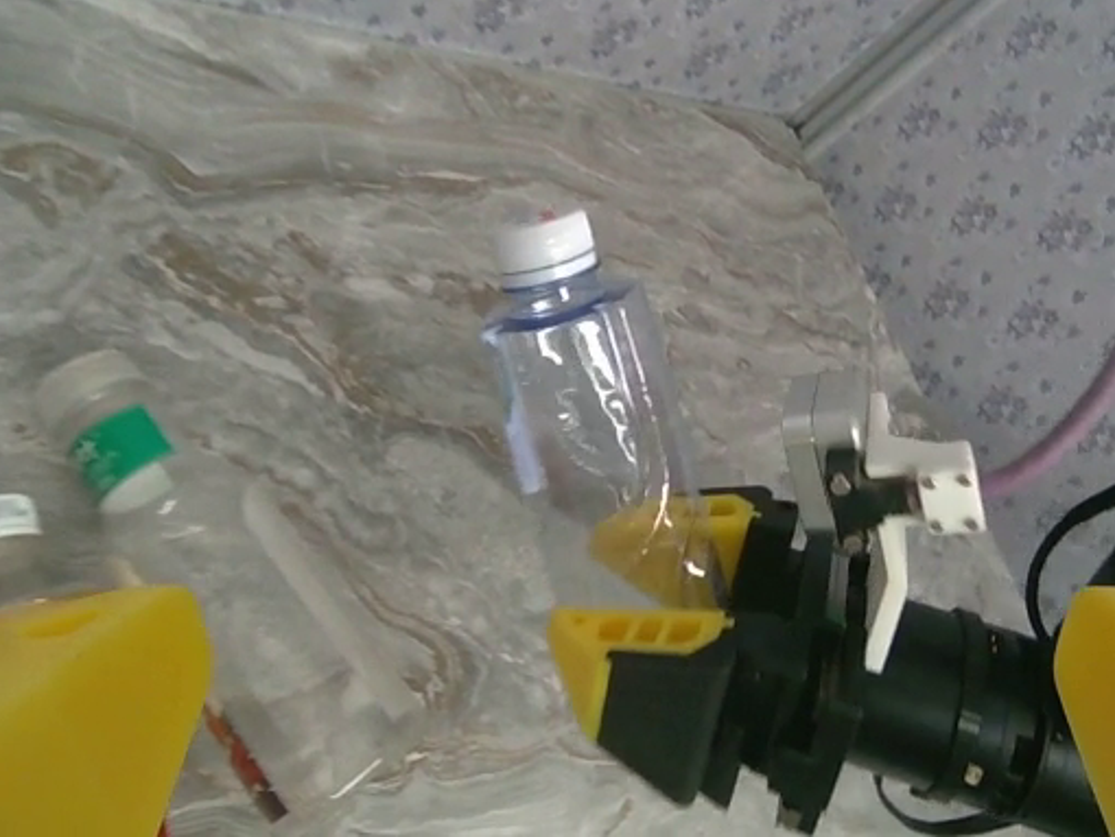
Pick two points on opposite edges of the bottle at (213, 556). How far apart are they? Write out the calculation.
True span ≈ 21.4 cm
Edges: (88, 357), (356, 783)
Span in the image = √((356 - 88)² + (783 - 357)²) = 503 px
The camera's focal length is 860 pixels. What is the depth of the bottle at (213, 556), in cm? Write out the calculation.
Depth = focal length · true span / span in the image = 860 · 21.4 / 503 = 36.6 cm
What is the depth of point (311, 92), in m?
0.541
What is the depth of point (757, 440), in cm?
63.2
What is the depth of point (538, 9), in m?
0.662
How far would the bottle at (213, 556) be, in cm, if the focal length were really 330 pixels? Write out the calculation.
Depth = focal length · true span / span in the image = 330 · 21.4 / 503 = 14.0 cm
